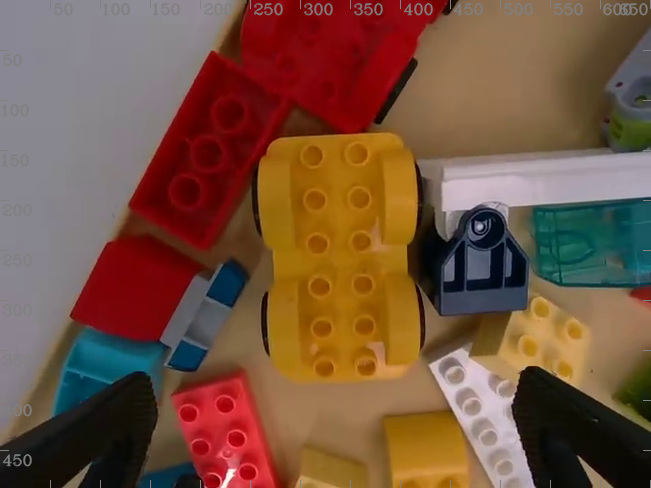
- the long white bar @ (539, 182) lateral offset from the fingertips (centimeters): 6.8 to the right
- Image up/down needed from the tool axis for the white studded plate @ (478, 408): down
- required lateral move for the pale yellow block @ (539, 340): right
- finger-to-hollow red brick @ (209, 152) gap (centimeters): 10.2
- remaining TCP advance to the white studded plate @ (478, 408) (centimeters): 5.7
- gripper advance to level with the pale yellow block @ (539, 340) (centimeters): 5.2
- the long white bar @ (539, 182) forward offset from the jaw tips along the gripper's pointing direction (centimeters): 5.8
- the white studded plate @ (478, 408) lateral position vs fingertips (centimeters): 6.4 to the right
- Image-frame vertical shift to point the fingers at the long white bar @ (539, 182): up
